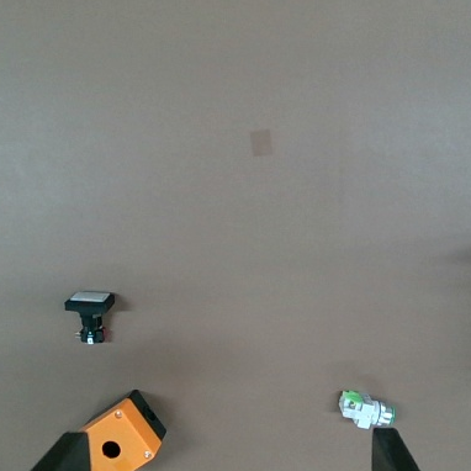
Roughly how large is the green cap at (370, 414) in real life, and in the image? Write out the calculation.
Physical span: about 7.1 cm
Opposite edges: (339, 401), (393, 424)
Span in pixels = sqrt((393 - 339)^2 + (424 - 401)^2) = 59 px
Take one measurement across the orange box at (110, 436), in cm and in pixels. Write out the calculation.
Physical span: about 7.6 cm
Opposite edges: (97, 417), (134, 470)
Span in pixels = sqrt((134 - 97)^2 + (470 - 417)^2) = 65 px
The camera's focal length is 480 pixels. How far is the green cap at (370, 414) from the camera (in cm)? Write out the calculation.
Depth = focal length * physical span / span in pixels = 480 * 7.1 / 59 = 57.8 cm
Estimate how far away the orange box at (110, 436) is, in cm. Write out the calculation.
Depth = focal length * physical span / span in pixels = 480 * 7.6 / 65 = 56.1 cm
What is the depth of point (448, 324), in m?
0.584
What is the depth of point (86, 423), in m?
0.614
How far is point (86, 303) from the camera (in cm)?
56.2
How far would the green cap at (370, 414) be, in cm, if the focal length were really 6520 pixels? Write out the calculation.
Depth = focal length * physical span / span in pixels = 6520 * 7.1 / 59 = 784.6 cm
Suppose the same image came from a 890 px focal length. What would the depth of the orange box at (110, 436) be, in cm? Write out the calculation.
Depth = focal length * physical span / span in pixels = 890 * 7.6 / 65 = 104.1 cm
